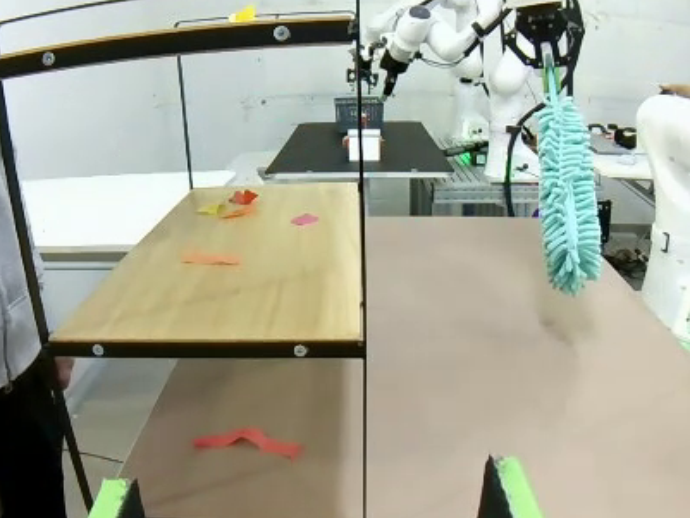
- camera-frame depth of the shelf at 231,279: 0.447 m
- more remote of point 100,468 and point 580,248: Point 100,468
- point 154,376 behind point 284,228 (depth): 1.691 m
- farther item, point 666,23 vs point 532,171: Point 666,23
